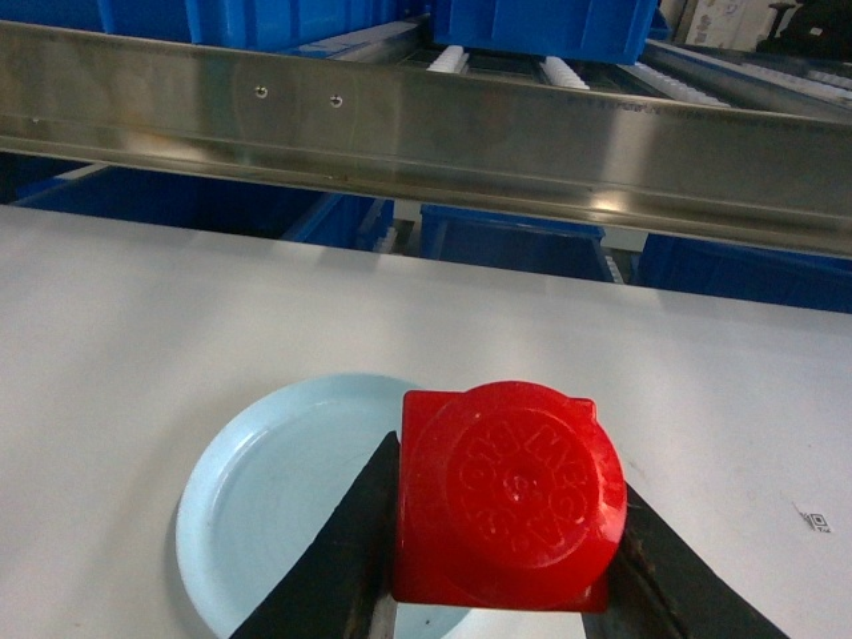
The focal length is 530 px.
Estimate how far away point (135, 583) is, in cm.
27.6
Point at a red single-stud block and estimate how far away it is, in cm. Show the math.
Position in the image: (513, 506)
Endpoints: (400, 488), (625, 502)
Span in pixels = √((625 - 400)² + (502 - 488)²) = 225 px
True span ≈ 3.0 cm
Depth = focal length · true span / span in pixels = 530 · 3.0 / 225 = 7.1 cm
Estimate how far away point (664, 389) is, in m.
0.417
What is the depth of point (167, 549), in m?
0.290
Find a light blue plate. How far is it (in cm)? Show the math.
Position in the image: (268, 482)
Endpoints: (186, 588), (352, 374)
Span in pixels = √((352 - 186)² + (588 - 374)²) = 271 px
True span ≈ 15.8 cm
Depth = focal length · true span / span in pixels = 530 · 15.8 / 271 = 30.9 cm
